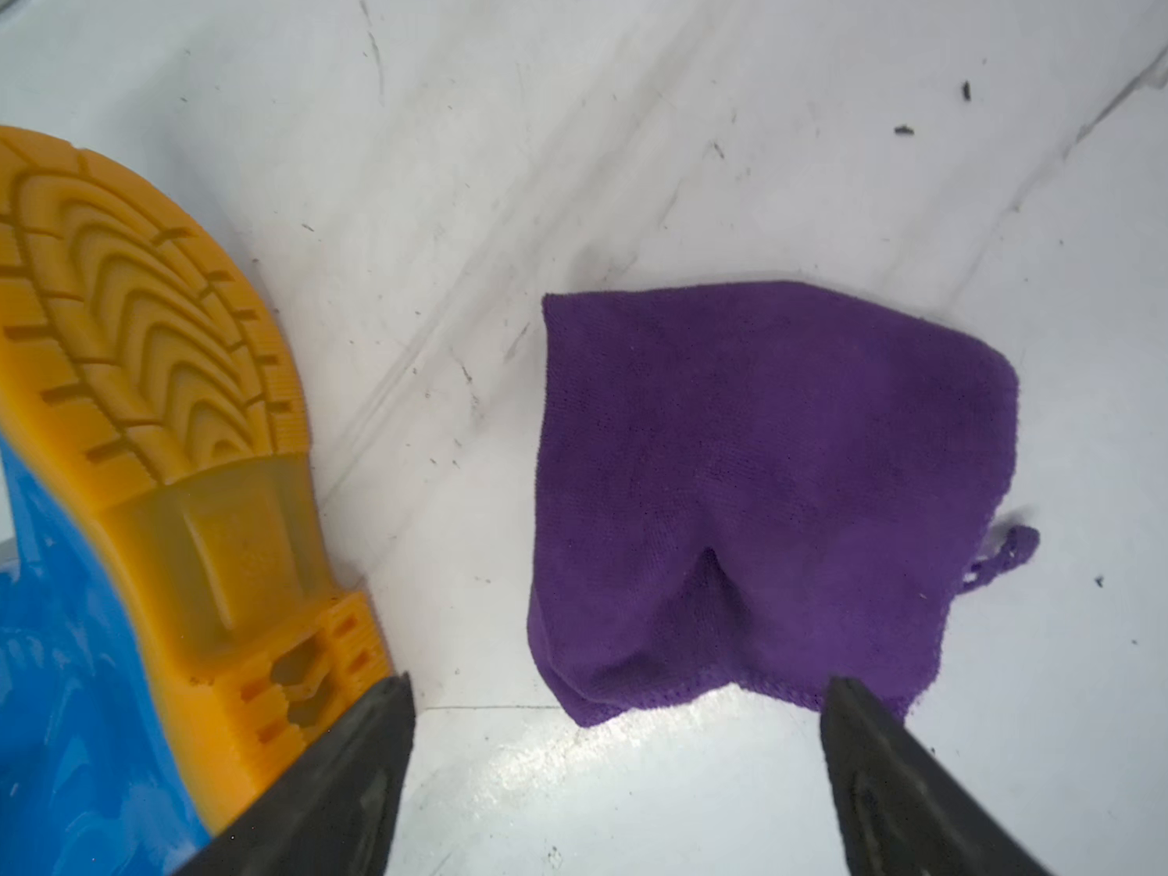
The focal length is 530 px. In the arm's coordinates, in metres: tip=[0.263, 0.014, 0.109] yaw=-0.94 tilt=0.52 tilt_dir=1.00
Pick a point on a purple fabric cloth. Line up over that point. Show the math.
Purple fabric cloth: at (777, 460)
Where the gripper would land: (684, 596)
Offset right in the picture ~ 0.026 m
Offset up in the picture ~ 0.038 m
Picture right, in the arm's axes = (cos(yaw), sin(yaw)) = (cos(-0.94), sin(-0.94)) = (0.590, -0.808)
Picture up, in the arm's axes = (-sin(yaw), cos(yaw)) = (0.808, 0.590)
Move = offset right * picture right + offset up * picture up = 0.026 * (0.590, -0.808) + 0.038 * (0.808, 0.590) = (0.046, 0.001) m
New position = tip + move = (0.263, 0.014) + (0.046, 0.001) = (0.309, 0.015) m
Length of the move = sqrt(0.046**2 + 0.001**2) = 0.046 m
Already lined up (within 0.02 m)? 0.046 >= 0.02, so no
